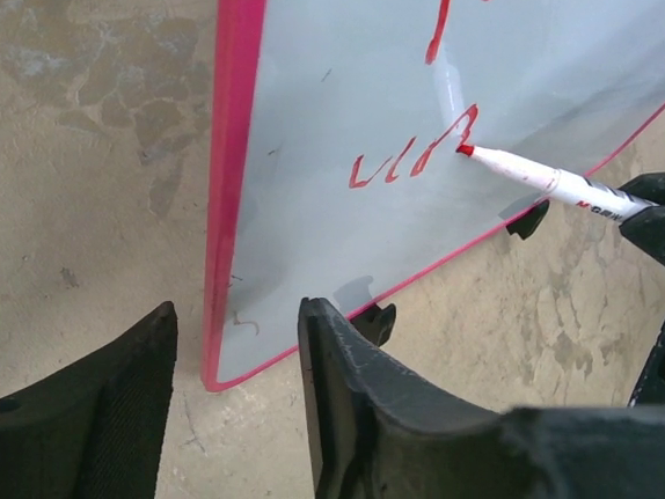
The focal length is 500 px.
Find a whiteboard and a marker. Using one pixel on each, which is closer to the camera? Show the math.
Whiteboard: pixel (407, 48), depth ≈ 10.5 cm
Marker: pixel (567, 186), depth ≈ 16.6 cm
Depths: 10.5 < 16.6
Answer: whiteboard
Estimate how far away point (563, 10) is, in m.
0.129
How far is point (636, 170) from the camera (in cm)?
46.3
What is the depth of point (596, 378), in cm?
39.6
